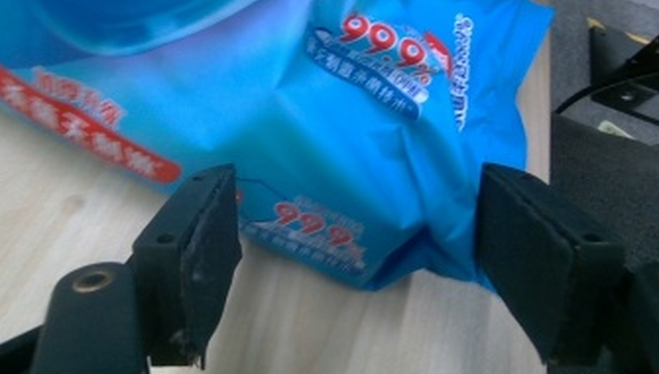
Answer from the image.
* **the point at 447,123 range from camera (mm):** 94
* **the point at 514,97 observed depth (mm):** 127
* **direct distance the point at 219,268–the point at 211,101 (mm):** 36
